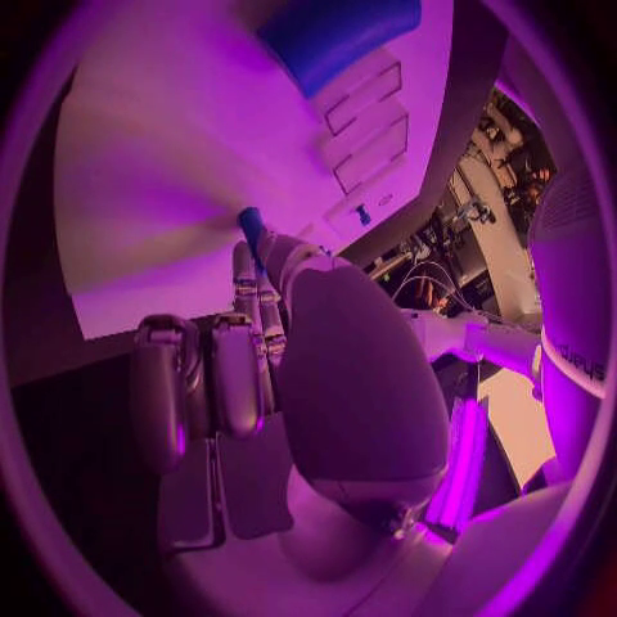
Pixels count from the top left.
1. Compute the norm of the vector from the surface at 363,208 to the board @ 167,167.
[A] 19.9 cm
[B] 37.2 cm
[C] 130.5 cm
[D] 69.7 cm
[A] 19.9 cm
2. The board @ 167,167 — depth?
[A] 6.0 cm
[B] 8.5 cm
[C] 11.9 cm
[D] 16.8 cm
[A] 6.0 cm
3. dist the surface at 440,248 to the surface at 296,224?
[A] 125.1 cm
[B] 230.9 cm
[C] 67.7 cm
[C] 67.7 cm
